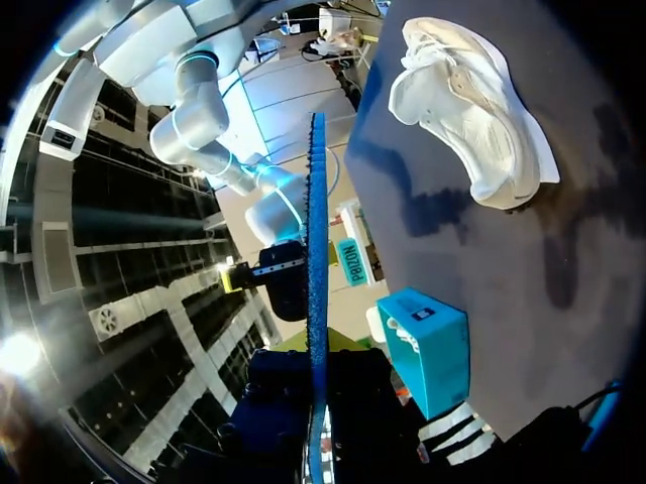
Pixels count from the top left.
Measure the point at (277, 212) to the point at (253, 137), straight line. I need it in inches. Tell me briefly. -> As the crow flies, the point at (277, 212) to the point at (253, 137) is 64.4 inches.
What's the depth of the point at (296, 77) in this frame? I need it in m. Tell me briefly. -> Relative to the camera, the point at (296, 77) sits at a depth of 2.003 metres.
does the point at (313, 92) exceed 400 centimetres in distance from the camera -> no
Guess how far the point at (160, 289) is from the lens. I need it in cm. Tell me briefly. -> From where the picture was taken, the point at (160, 289) is about 405.4 centimetres away.
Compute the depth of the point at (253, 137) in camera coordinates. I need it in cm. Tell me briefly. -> From the lens, the point at (253, 137) is about 168.5 centimetres away.
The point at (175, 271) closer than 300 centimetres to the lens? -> no
